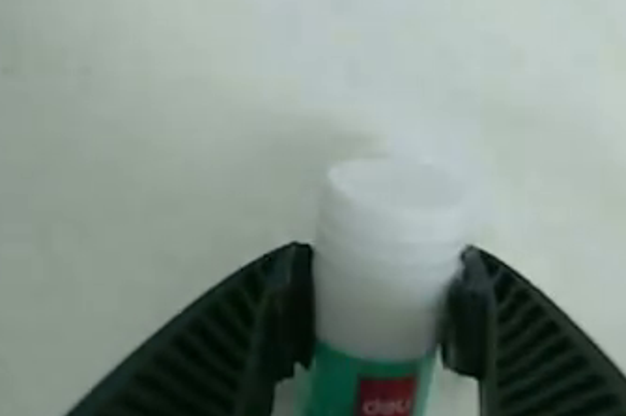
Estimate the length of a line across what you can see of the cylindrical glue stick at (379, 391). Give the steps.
Real span ≈ 1.8 cm
Edges: (309, 381), (425, 398)
Span in the image = √((425 - 309)² + (398 - 381)²) = 117 px
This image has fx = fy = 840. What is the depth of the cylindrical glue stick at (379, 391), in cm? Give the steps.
Depth = focal length × real span / span in the image = 840 × 1.8 / 117 = 12.9 cm
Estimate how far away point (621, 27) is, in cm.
12.9
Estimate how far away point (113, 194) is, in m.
0.15
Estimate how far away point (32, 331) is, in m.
0.17
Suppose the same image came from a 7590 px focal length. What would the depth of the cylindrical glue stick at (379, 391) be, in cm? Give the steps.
Depth = focal length × real span / span in the image = 7590 × 1.8 / 117 = 116.8 cm
